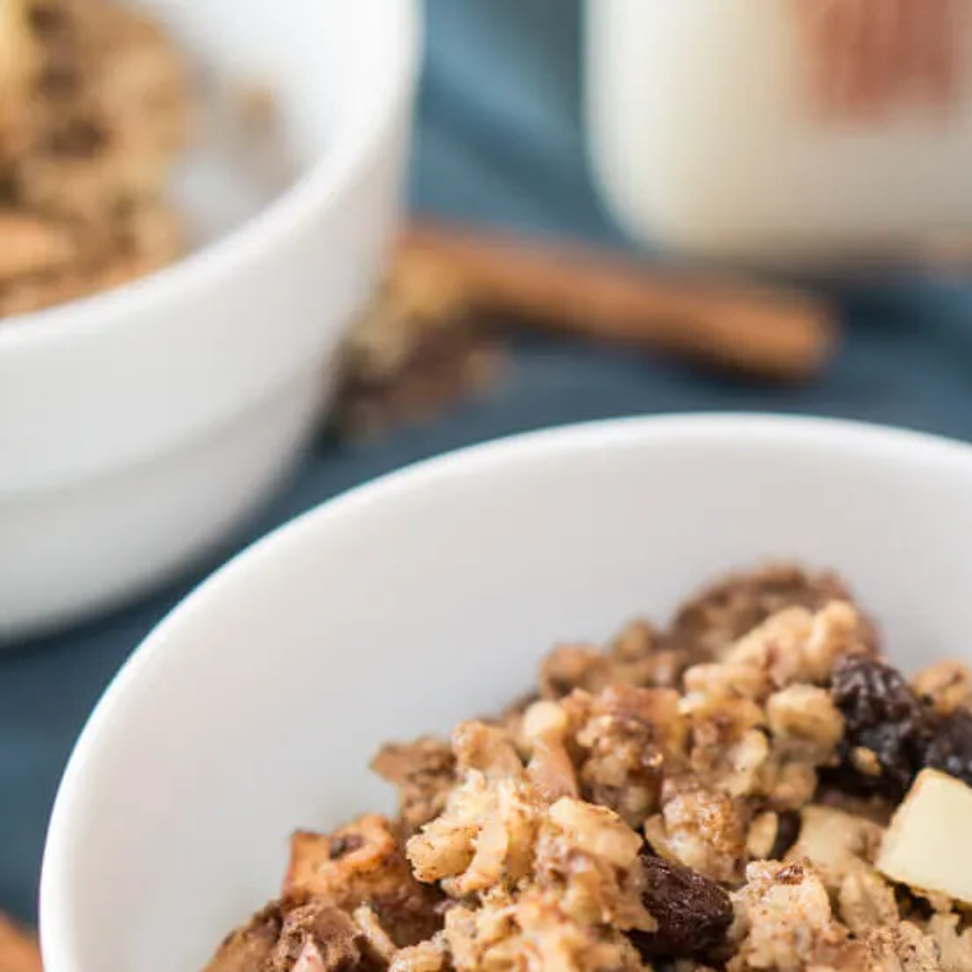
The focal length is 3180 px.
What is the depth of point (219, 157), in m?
0.467
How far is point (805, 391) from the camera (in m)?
0.478
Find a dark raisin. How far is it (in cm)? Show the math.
Position in the image: (877, 721)
Endpoints: (858, 655), (900, 795)
Size in pixels = sqrt((900 - 858)**2 + (795 - 655)**2) = 146 px
True size ~ 1.5 cm
Depth = focal length * true size / size in pixels = 3180 * 1.5 / 146 = 32.7 cm
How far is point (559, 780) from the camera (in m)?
0.317
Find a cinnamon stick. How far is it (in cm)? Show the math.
Position in the image: (625, 301)
Endpoints: (404, 252), (833, 344)
Size in pixels = sqrt((833 - 404)**2 + (344 - 252)**2) = 439 px
True size ~ 6.6 cm
Depth = focal length * true size / size in pixels = 3180 * 6.6 / 439 = 47.8 cm
